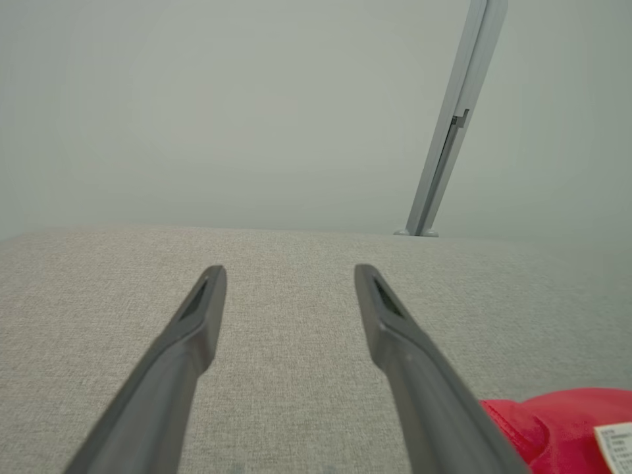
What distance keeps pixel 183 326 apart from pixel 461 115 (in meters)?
0.717

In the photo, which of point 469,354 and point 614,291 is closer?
point 469,354

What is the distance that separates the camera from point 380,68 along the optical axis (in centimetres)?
59.5

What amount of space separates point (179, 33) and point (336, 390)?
1.963ft

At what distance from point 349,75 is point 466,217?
42.3 centimetres

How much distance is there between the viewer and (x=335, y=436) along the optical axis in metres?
0.174

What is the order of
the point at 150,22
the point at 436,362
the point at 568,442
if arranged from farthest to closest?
the point at 150,22 > the point at 568,442 > the point at 436,362

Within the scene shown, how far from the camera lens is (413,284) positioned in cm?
31.8

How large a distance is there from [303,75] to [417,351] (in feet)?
1.981

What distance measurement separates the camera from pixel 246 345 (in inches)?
8.80

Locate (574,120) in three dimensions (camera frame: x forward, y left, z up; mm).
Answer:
(685, -536, 243)

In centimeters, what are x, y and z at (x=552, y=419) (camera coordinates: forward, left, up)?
(17.5, -13.1, -10.1)

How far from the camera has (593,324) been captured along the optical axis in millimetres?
291

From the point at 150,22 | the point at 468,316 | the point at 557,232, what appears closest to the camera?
the point at 468,316

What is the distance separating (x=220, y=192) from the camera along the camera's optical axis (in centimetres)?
66.7

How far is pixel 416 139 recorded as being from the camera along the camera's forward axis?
2.181 feet

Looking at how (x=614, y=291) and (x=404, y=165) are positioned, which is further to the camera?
(x=404, y=165)

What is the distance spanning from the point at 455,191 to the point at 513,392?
1.939 ft

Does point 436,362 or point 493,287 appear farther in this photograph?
point 493,287

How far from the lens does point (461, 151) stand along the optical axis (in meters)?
0.695

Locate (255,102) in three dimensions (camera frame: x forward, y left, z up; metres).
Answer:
(0.595, 0.111, 0.247)

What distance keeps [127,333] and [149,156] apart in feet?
1.616

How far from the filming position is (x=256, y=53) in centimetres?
55.9
